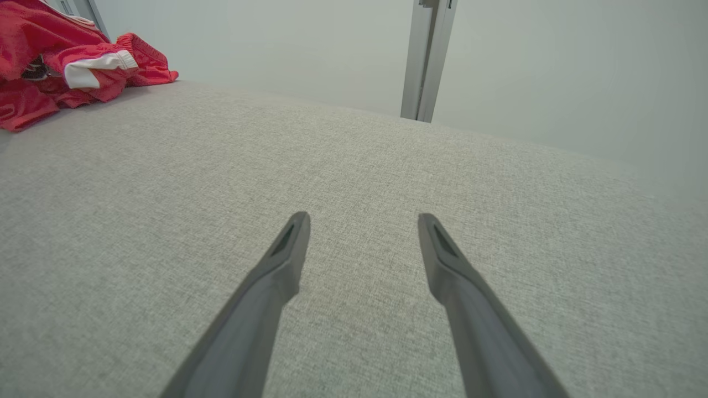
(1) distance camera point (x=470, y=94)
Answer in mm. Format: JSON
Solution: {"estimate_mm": 567}
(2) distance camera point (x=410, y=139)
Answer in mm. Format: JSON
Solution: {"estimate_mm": 293}
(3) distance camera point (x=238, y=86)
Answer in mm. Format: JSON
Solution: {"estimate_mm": 766}
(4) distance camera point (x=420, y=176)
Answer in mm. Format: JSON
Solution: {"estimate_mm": 231}
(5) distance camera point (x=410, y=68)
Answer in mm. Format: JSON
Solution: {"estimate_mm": 584}
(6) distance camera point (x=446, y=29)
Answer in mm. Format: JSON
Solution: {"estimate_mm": 518}
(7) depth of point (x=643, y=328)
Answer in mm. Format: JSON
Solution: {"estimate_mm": 135}
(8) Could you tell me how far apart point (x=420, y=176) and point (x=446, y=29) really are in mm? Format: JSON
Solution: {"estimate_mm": 437}
